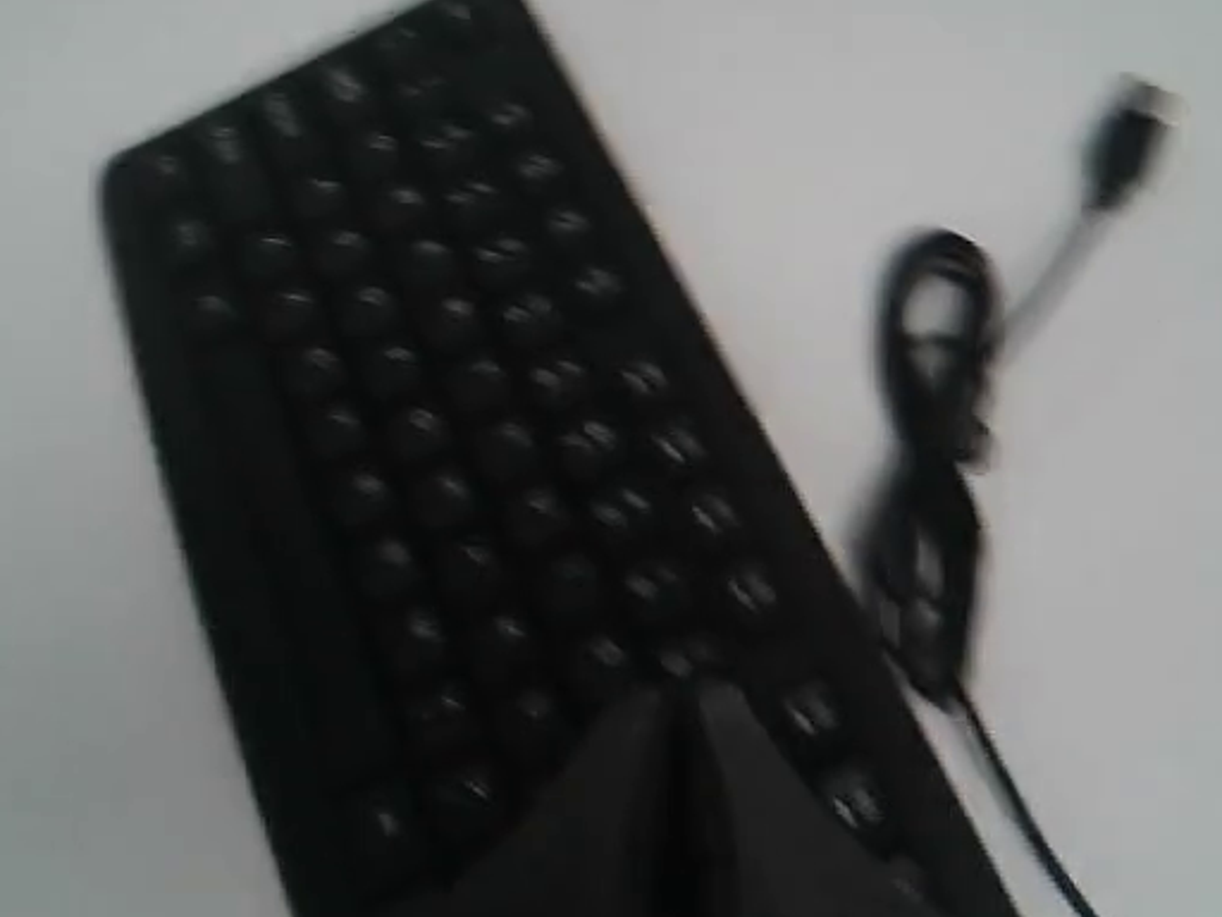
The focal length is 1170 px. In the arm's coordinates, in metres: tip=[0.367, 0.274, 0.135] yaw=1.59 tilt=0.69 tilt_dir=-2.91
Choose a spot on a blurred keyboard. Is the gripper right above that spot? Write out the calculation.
Blurred keyboard: pixel (449, 433)
Spot straight below the gripper: (766, 862)
Gap right in the image: about -0.074 m
Gap up in the image: about 0.098 m
Image right, in the arm's axes = (cos(yaw), sin(yaw)) = (cos(1.59), sin(1.59)) = (-0.019, 1.000)
Image up, in the arm's axes = (-sin(yaw), cos(yaw)) = (-1.000, -0.019)
Move = gap right * image right + gap up * image up = -0.074 * (-0.019, 1.000) + 0.098 * (-1.000, -0.019) = (-0.097, -0.076) m
Goal = tip + move = (0.367, 0.274) + (-0.097, -0.076) = (0.270, 0.198) m
Length of the move = sqrt((-0.097)^2 + (-0.076)^2) = 0.123 m
Lined up (within 0.02 m)? 0.123 >= 0.02, so no
